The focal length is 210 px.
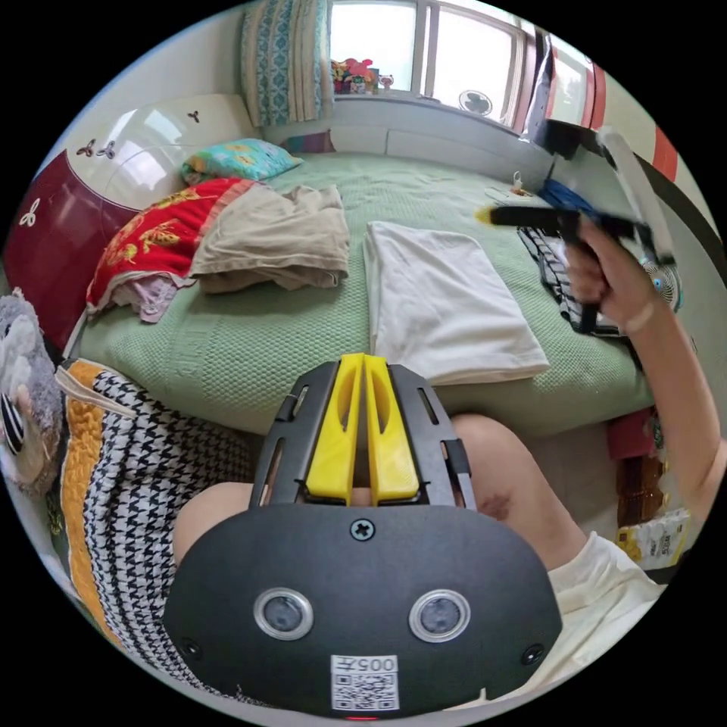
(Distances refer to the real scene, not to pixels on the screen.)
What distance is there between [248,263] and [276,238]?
67 millimetres

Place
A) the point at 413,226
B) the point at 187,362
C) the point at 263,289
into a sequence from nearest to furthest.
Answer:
1. the point at 187,362
2. the point at 263,289
3. the point at 413,226

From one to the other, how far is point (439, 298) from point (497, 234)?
0.432 m

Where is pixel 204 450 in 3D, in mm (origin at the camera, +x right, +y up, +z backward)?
(-394, -198, -402)

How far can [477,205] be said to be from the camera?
0.625 meters

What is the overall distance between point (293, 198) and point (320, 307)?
0.399 meters

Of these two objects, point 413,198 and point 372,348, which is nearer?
point 372,348

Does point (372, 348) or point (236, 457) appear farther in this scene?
point (236, 457)

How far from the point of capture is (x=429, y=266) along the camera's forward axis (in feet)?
1.257

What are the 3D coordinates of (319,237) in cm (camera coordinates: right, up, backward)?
(-8.3, 22.7, -32.3)

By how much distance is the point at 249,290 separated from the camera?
0.351 m

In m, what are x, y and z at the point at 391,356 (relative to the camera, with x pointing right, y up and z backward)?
(0.035, 0.018, -0.300)

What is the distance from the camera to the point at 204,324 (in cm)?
30.7

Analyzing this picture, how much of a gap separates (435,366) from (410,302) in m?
0.119

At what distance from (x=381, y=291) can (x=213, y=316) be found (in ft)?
1.002

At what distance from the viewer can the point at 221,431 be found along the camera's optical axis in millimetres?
498

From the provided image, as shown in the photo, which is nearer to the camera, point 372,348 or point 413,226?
point 372,348

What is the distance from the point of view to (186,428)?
35.8 centimetres

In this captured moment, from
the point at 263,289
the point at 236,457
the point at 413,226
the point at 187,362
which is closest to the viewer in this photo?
the point at 187,362

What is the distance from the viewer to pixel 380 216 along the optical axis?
48.1 cm

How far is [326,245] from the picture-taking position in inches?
12.67

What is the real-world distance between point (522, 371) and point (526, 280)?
28.9 centimetres

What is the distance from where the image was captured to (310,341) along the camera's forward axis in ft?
1.022
